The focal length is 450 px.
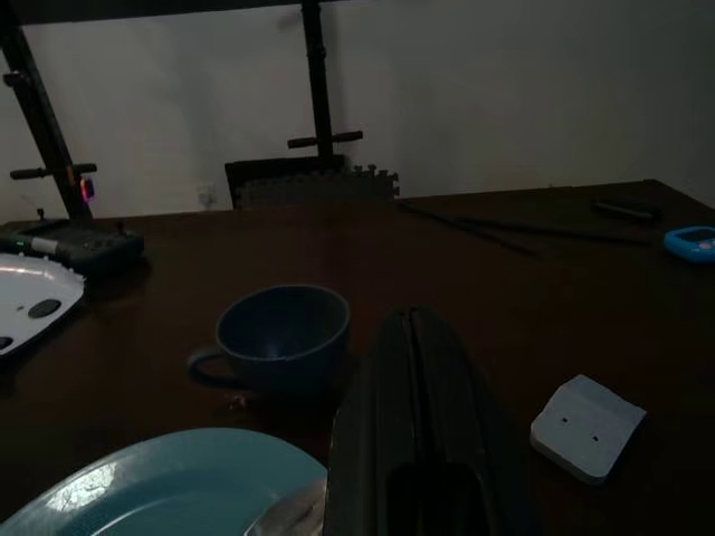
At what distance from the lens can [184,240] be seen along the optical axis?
0.62 metres

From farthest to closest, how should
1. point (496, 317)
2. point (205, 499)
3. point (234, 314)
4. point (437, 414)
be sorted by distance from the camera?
1. point (496, 317)
2. point (234, 314)
3. point (205, 499)
4. point (437, 414)

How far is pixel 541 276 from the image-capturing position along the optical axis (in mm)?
468

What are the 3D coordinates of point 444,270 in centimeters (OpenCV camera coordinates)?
(9.1, 0.8, 49.4)

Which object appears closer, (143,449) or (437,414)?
(437,414)

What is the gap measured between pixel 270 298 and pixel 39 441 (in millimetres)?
185

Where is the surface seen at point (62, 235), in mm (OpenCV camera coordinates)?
(-368, -35, 569)

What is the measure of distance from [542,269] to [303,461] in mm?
327

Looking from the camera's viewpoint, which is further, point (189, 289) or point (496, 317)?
point (189, 289)

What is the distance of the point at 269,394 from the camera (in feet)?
1.01

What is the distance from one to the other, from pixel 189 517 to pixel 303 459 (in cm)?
6.9

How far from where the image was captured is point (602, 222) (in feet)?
1.90

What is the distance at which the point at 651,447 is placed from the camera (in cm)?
27.8

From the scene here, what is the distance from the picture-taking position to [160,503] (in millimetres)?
264

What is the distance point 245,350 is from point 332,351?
79mm

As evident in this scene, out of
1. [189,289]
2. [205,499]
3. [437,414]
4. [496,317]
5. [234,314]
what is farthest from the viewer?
[189,289]

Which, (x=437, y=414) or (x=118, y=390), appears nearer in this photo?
(x=437, y=414)

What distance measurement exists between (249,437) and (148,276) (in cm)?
31.4

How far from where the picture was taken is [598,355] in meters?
0.35

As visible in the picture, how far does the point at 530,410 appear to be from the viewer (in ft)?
1.02

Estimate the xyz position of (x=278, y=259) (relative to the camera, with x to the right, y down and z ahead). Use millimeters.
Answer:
(-95, -4, 545)

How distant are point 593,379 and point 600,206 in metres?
0.36

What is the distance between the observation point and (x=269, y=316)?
35.8 cm
